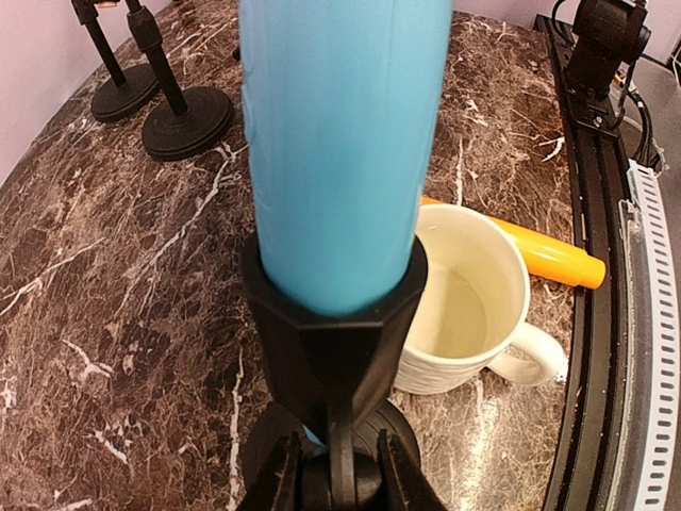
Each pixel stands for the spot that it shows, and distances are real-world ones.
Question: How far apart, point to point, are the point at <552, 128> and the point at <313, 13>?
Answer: Approx. 15.8 in.

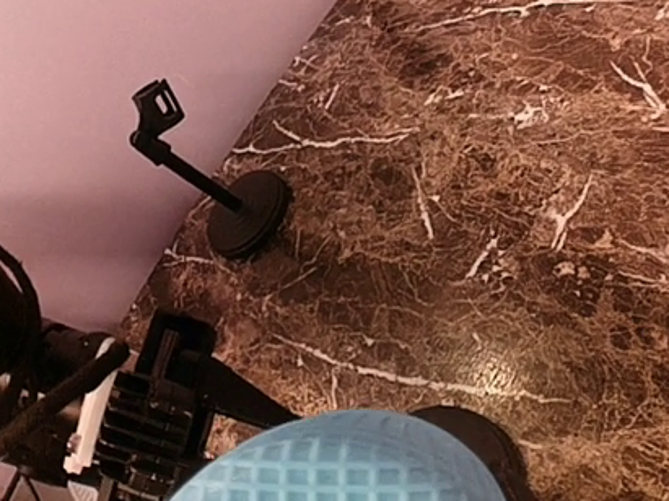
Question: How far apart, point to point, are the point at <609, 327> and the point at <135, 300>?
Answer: Approx. 24.3 in.

